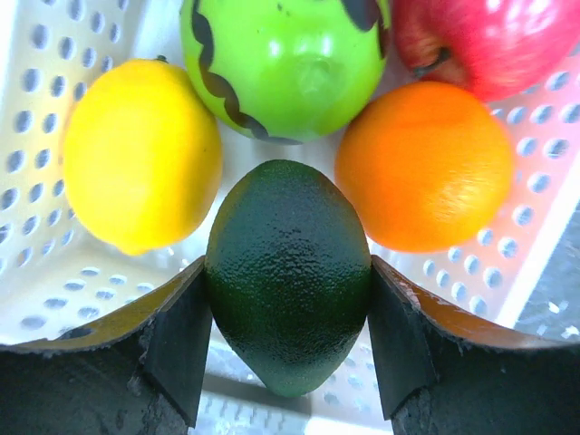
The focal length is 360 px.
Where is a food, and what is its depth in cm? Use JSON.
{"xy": [423, 167], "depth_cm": 14.4}
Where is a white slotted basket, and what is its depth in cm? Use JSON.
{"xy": [63, 278], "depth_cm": 17.5}
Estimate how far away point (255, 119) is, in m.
0.13
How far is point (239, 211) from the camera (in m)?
0.11
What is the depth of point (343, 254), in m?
0.11
